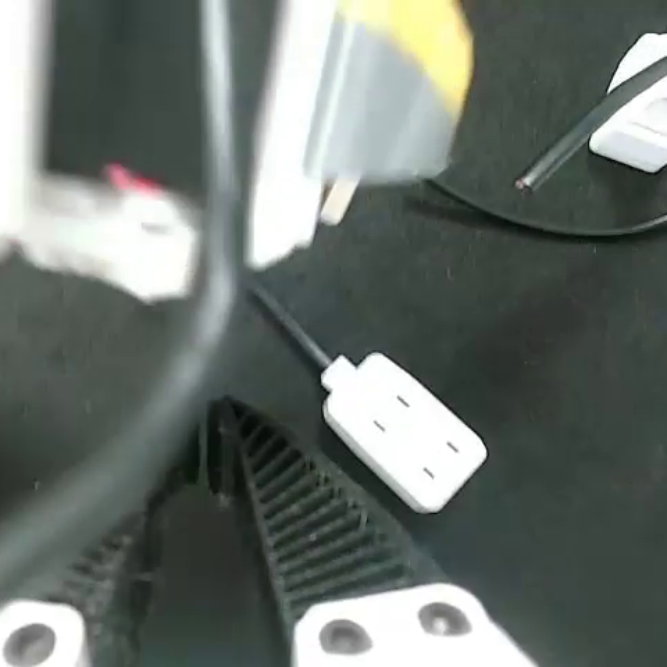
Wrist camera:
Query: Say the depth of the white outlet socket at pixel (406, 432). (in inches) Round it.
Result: Around 8 in.
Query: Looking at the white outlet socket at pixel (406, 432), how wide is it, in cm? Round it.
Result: Around 3 cm.
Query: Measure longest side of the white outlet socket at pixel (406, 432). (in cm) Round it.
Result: Around 6 cm.
